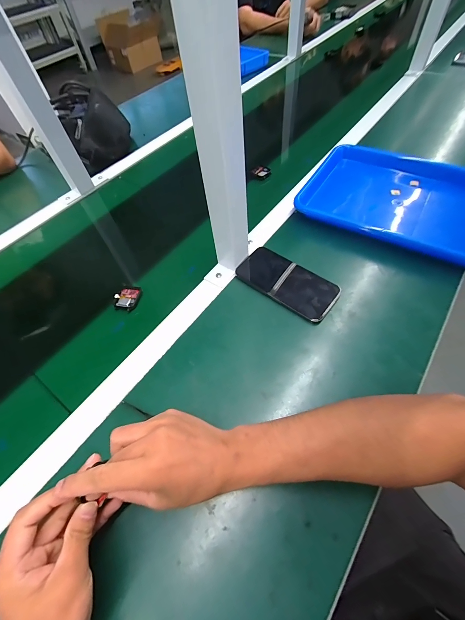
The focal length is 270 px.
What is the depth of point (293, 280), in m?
0.435
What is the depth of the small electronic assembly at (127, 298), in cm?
45.3
